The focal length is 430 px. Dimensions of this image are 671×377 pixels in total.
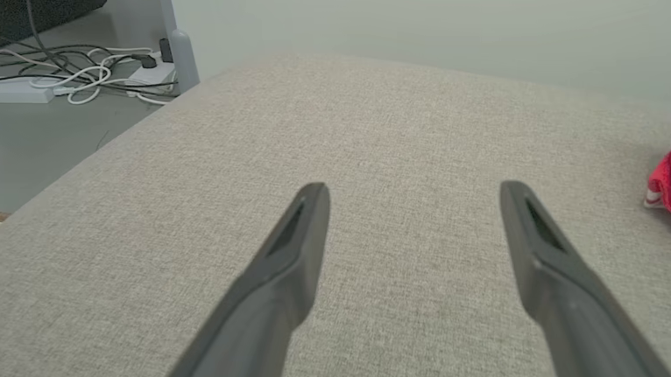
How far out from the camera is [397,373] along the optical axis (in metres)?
0.192

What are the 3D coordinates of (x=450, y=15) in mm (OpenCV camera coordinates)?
(191, -294, 691)

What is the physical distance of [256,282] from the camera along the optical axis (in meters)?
0.081

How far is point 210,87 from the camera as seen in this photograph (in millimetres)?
451

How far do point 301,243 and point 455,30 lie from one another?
0.709 meters

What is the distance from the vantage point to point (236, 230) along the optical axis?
266 millimetres

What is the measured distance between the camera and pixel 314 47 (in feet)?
2.696

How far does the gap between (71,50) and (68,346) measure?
5.030ft

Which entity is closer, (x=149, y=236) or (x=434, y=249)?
(x=434, y=249)

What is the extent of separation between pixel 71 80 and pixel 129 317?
1274mm

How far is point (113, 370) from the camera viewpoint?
8.36 inches

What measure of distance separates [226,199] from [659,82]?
713mm

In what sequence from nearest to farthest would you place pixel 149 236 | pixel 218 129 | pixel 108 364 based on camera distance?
pixel 108 364 < pixel 149 236 < pixel 218 129

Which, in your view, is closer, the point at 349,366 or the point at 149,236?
the point at 349,366

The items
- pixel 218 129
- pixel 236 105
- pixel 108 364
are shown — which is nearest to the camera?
pixel 108 364

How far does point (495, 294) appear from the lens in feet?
0.696

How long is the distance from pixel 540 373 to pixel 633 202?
0.476 feet

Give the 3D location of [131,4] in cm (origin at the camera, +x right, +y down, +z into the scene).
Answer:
(-83.7, -76.7, 192.0)

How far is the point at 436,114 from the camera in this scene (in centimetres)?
36.3

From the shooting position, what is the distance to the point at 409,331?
205 mm

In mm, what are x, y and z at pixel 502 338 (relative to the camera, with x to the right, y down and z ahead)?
(78, 72, 195)

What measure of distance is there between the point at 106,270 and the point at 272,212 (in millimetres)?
90

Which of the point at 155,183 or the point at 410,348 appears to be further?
the point at 155,183
